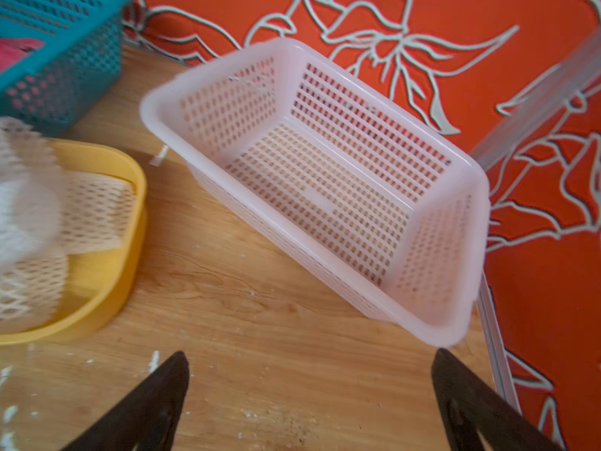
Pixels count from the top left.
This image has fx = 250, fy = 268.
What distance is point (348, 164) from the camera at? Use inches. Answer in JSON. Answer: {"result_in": 16.4}
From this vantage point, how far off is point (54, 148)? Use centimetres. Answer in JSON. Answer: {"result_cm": 24.1}
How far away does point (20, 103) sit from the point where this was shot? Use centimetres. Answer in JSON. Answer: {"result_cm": 24.0}
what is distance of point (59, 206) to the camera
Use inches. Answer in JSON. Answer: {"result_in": 8.0}
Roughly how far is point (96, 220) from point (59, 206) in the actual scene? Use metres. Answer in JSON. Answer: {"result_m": 0.034}
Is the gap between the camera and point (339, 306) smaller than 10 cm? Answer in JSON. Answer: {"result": false}
